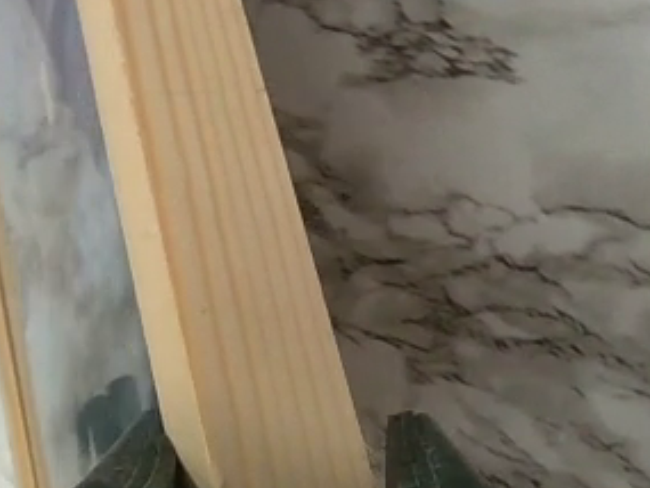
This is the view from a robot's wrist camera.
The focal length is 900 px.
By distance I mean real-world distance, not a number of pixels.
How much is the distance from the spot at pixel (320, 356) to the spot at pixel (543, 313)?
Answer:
about 177 millimetres
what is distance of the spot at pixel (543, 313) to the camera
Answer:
about 287 millimetres
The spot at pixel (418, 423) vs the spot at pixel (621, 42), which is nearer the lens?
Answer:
the spot at pixel (418, 423)
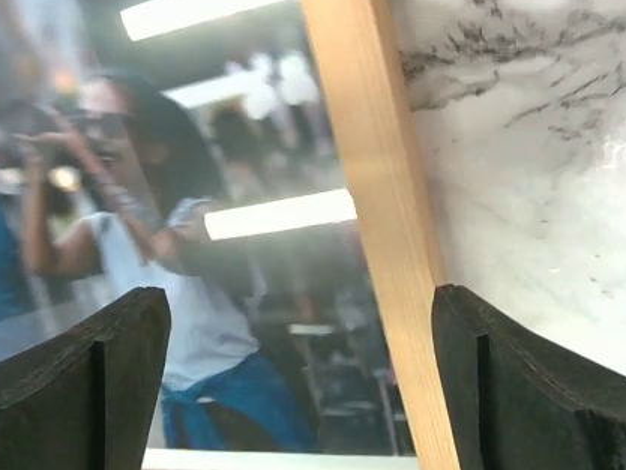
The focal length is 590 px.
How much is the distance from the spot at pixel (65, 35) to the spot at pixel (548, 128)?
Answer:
about 165 millimetres
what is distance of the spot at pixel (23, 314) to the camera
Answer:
about 274 millimetres
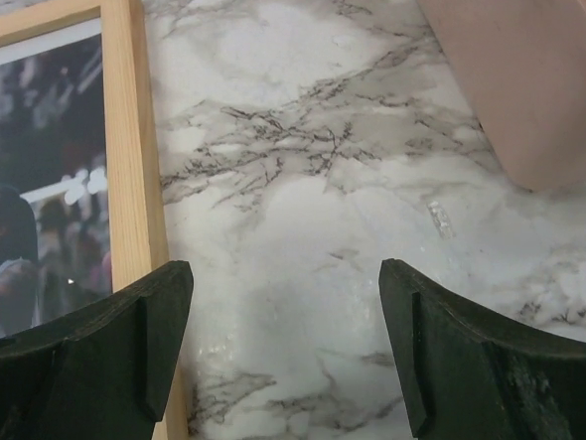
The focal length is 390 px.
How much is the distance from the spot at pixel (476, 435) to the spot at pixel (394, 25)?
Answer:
about 233 millimetres
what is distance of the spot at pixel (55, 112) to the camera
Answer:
about 244 millimetres
